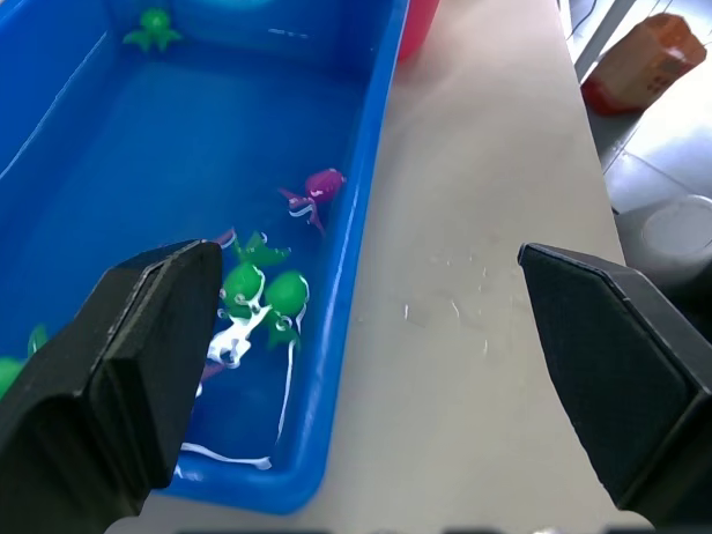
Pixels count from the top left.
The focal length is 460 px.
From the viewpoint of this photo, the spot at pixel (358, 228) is 18cm away.
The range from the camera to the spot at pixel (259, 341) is 21cm.
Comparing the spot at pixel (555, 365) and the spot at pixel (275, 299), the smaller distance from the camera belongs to the spot at pixel (555, 365).
